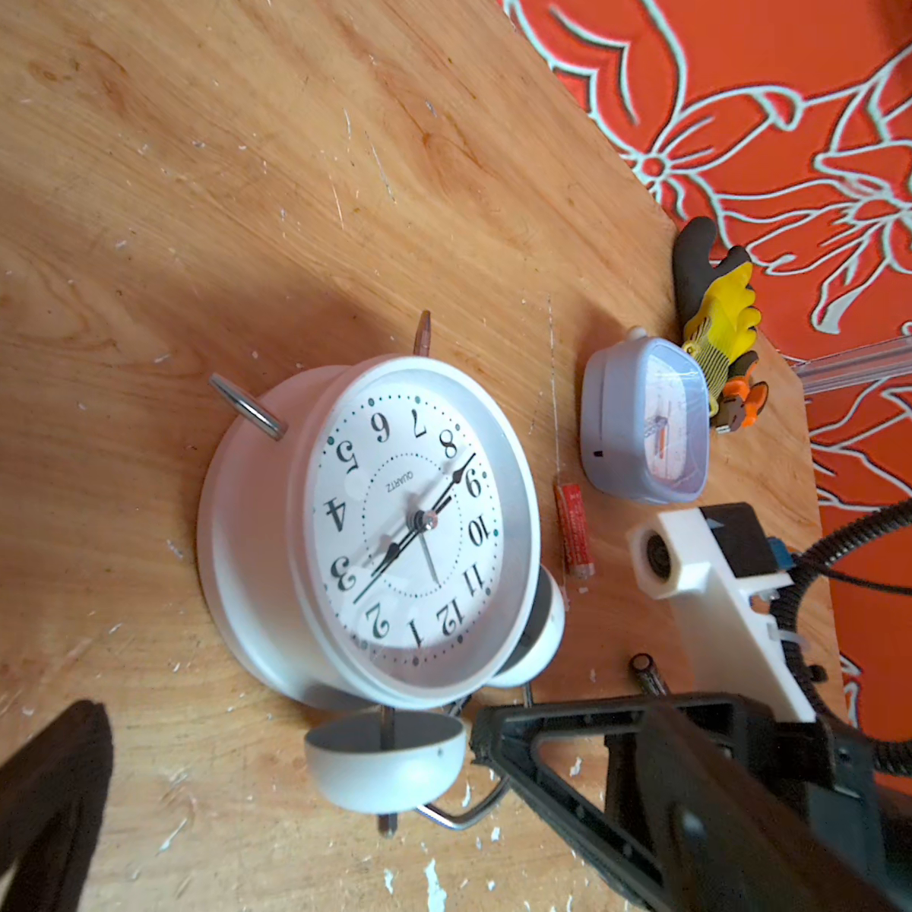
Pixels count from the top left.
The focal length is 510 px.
Distance of the red battery from the gripper fingertips?
A) 133 millimetres
B) 216 millimetres
Answer:
B
